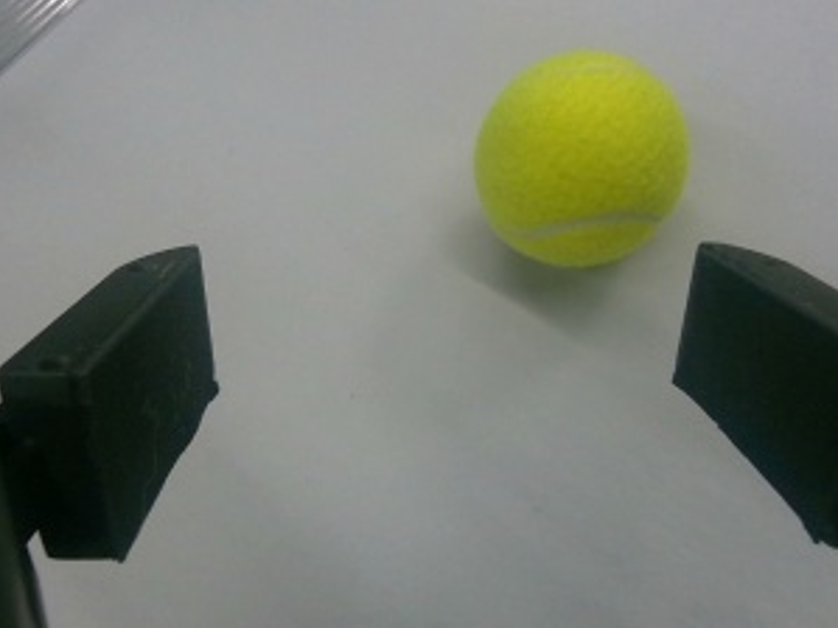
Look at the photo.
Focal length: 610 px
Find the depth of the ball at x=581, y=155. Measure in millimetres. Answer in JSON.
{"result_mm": 166}

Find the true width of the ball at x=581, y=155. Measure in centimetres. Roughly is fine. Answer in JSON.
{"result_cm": 6}

